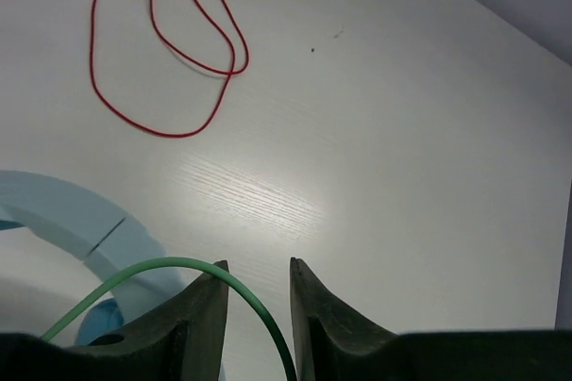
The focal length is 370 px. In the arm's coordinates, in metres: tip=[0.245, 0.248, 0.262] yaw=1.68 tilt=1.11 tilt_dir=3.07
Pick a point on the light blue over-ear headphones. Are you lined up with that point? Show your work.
Light blue over-ear headphones: at (72, 217)
Going straight down, the gripper lands at: (188, 286)
Error right in the image ≈ -0.070 m
Error up in the image ≈ 0.019 m
Image right, in the arm's axes = (cos(yaw), sin(yaw)) = (cos(1.68), sin(1.68)) = (-0.109, 0.994)
Image up, in the arm's axes = (-sin(yaw), cos(yaw)) = (-0.994, -0.109)
Move = error right × image right + error up × image up = -0.070 × (-0.109, 0.994) + 0.019 × (-0.994, -0.109) = (-0.011, -0.072) m
New position = tip + move = (0.245, 0.248) + (-0.011, -0.072) = (0.234, 0.176) m
Distance to move = √((-0.011)² + (-0.072)²) = 0.073 m
Lined up (within 0.02 m)? 0.073 ≥ 0.02, so no
